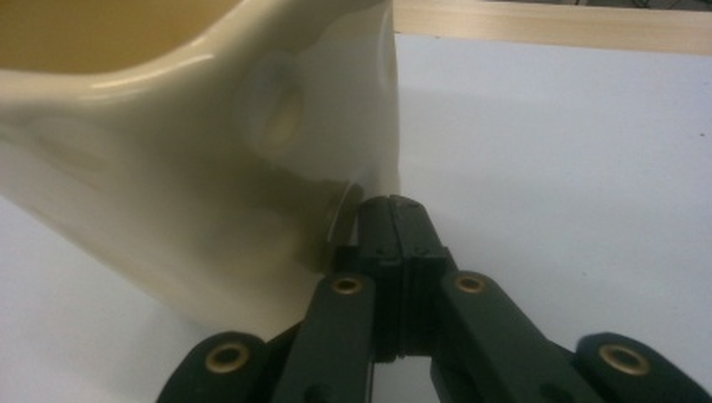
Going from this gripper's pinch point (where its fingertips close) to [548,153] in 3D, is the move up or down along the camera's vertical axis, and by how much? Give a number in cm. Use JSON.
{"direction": "up", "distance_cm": 2.9}

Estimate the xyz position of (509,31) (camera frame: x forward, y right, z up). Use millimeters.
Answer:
(264, 112, 124)

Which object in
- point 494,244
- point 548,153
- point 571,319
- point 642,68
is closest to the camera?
point 571,319

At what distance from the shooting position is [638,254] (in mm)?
138

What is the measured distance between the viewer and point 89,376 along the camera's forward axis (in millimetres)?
133

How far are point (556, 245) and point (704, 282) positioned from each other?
1.89 inches

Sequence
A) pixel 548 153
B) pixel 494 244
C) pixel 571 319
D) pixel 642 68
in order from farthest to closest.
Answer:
pixel 642 68 > pixel 548 153 > pixel 494 244 > pixel 571 319

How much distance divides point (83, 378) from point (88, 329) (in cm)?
1.9

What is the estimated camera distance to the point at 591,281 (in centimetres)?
13.4

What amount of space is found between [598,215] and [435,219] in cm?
6.6

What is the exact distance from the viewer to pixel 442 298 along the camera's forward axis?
68 mm

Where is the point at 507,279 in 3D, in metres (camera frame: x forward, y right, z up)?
(0.138, 0.058, -0.030)

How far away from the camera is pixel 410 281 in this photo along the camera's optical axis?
7.7 centimetres

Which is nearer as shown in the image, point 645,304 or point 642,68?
point 645,304

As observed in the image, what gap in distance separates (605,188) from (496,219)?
0.165 ft

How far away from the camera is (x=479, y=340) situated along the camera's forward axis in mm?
56

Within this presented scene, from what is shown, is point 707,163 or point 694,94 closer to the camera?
point 707,163

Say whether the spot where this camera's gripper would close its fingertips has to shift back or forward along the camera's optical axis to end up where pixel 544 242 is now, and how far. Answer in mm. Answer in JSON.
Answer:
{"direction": "forward", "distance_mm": 33}

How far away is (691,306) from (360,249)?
125mm

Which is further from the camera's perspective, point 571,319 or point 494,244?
point 494,244

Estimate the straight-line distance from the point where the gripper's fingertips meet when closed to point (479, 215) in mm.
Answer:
63

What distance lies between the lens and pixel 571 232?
147 mm

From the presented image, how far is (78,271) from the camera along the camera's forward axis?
162 millimetres

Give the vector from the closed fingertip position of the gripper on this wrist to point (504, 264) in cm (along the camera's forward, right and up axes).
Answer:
(3.0, 4.9, -1.8)

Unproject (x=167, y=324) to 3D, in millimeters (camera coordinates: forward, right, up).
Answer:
(142, -74, -48)

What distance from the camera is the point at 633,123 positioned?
17.7cm
